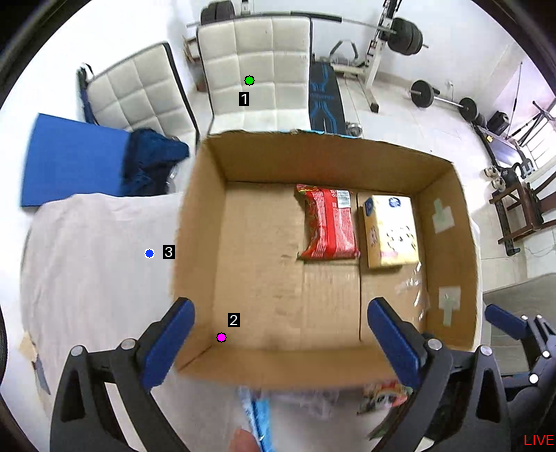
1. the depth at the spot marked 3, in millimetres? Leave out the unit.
271
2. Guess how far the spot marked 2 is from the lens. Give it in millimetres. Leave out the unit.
234
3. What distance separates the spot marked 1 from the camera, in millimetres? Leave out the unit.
596
